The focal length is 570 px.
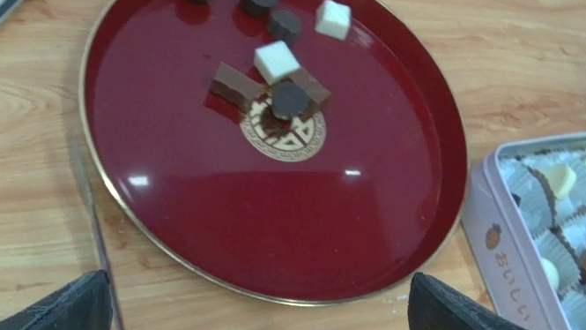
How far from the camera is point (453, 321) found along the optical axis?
11.5cm

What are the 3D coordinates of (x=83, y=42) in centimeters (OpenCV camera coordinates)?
(-15.5, -9.0, 42.3)

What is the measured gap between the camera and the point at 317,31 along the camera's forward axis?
0.51 m

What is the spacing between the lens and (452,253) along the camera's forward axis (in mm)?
452

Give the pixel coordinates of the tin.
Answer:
(482,228)

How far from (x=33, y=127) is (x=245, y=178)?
14.9 centimetres

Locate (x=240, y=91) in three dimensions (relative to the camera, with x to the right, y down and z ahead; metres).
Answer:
(-0.039, -0.053, 0.424)

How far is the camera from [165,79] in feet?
1.41

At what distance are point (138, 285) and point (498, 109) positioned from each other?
1.211 ft

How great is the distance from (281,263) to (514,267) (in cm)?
17.2

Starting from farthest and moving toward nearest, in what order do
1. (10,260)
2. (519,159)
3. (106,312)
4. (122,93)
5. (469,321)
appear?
1. (519,159)
2. (122,93)
3. (10,260)
4. (106,312)
5. (469,321)

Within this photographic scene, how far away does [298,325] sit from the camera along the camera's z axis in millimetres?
379

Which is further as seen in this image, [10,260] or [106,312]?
[10,260]

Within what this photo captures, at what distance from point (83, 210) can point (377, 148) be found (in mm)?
234

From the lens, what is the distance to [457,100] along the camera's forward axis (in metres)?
0.53

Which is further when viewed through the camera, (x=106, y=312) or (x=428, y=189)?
(x=428, y=189)

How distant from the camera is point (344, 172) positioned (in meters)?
0.45

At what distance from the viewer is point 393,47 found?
1.712 feet
